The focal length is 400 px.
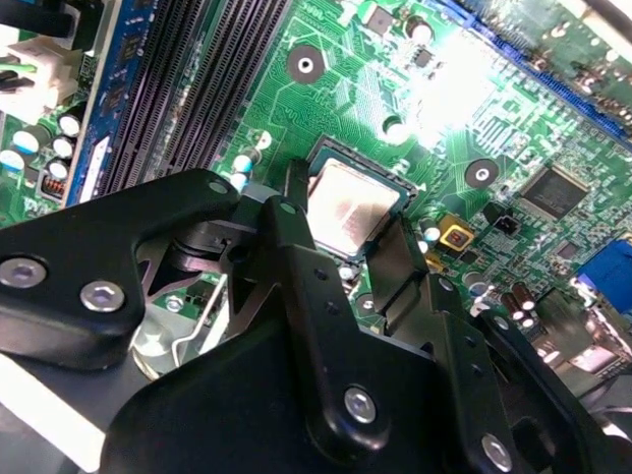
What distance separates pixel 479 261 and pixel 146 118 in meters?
0.140

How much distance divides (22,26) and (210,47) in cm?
4.8

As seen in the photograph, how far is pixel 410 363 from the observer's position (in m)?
0.085

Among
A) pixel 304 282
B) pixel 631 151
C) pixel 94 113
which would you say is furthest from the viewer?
pixel 631 151

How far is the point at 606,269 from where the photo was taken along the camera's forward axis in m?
0.162

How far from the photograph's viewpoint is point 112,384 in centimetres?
6.4

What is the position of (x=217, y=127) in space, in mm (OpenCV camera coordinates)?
(-33, -37, 135)

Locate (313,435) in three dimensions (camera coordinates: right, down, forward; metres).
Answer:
(0.000, 0.030, 0.061)

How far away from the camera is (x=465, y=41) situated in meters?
0.123

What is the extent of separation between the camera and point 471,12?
105mm

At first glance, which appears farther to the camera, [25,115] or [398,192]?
[398,192]

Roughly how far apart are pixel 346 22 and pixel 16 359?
0.381 feet

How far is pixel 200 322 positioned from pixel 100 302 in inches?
4.95

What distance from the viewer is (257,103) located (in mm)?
134

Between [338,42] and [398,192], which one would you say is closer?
[338,42]

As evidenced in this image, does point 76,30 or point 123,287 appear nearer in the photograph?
point 123,287

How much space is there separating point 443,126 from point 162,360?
17.3 cm

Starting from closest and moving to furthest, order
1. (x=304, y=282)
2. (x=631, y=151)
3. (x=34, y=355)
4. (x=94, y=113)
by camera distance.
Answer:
(x=34, y=355) < (x=304, y=282) < (x=94, y=113) < (x=631, y=151)

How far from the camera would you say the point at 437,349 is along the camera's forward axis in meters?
0.093

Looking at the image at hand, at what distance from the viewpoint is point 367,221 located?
15.2 centimetres

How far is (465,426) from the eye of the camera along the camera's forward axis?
0.070 metres

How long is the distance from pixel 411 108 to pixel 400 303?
65 mm

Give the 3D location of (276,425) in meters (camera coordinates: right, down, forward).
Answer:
(-0.006, 0.028, 0.061)
